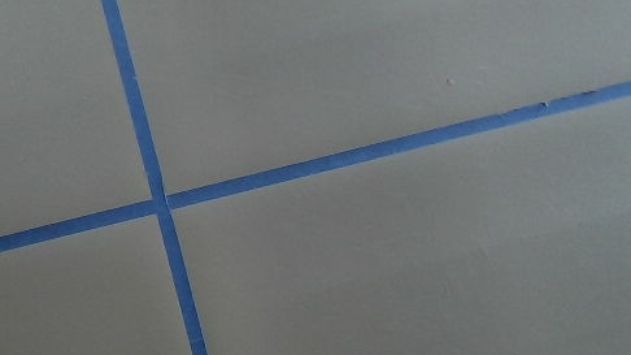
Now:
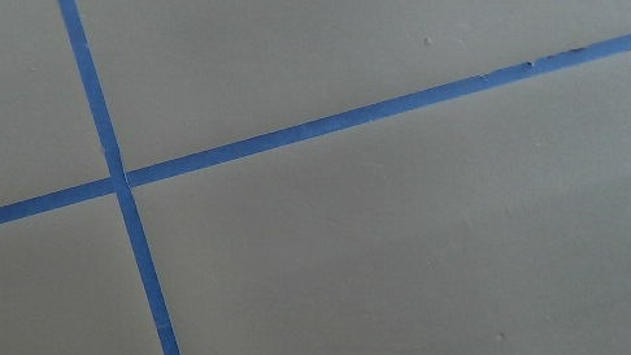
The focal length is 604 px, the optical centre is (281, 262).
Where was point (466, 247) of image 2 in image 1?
[483, 273]
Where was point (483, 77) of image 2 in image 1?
[501, 115]
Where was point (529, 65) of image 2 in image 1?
[543, 106]
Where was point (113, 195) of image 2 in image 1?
[154, 216]
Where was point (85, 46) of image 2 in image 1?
[133, 78]
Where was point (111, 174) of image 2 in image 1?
[152, 197]
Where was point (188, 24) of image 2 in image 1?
[229, 60]
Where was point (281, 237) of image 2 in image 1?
[309, 259]
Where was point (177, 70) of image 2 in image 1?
[217, 103]
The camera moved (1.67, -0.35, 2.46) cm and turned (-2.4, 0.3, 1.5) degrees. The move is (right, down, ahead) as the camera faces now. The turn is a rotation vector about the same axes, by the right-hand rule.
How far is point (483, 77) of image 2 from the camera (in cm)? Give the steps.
Match in image 1: (501, 115)
Lens distortion: small
Without the rotation = (501, 115) rotated by (2.4, -0.3, -1.5) degrees = (496, 82)
Parallax in x = 496 - 483 = 13 px
Pixels from centre = 496 - 281 = 215 px
Depth = (focal length · move right - pixels from centre · move ahead) / parallax = (604 · 1.67 - 215 · 2.46) / 13 = (1008.68 - 528.9) / 13 = 479.78 / 13 = 36.9 cm
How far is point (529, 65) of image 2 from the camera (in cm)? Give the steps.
Match in image 1: (543, 106)
Lens distortion: small
Without the rotation = (543, 106) rotated by (2.4, -0.3, -1.5) degrees = (538, 72)
Parallax in x = 538 - 529 = 9 px, too small to triangulate
Estimated depth ≈ 37.7 cm
